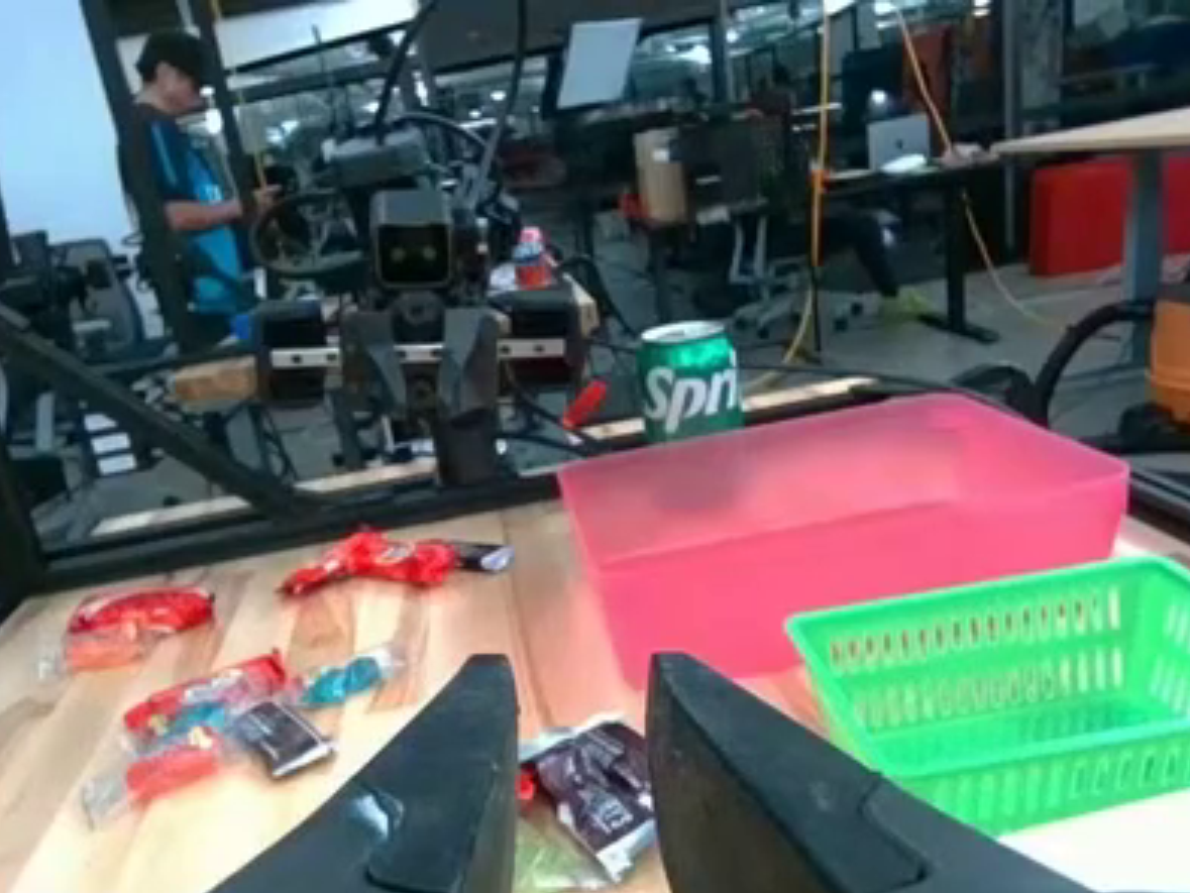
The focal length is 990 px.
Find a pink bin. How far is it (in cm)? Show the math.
Pixel: (794, 549)
Edge pixels: (595, 582), (1124, 479)
Size in pixels = √((1124 − 595)² + (582 − 479)²) = 539 px
Actual size ≈ 24.2 cm
Depth = focal length × actual size / size in pixels = 990 × 24.2 / 539 = 44.4 cm
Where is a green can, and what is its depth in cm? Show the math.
Pixel: (685, 358)
Edge pixels: (679, 325), (696, 433)
Size in pixels = √((696 − 679)² + (433 − 325)²) = 109 px
Actual size ≈ 6.9 cm
Depth = focal length × actual size / size in pixels = 990 × 6.9 / 109 = 62.7 cm
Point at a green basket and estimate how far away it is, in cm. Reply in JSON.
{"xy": [1055, 694], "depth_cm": 39.3}
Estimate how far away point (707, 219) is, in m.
3.649
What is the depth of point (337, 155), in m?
0.578
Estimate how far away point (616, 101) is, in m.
4.172
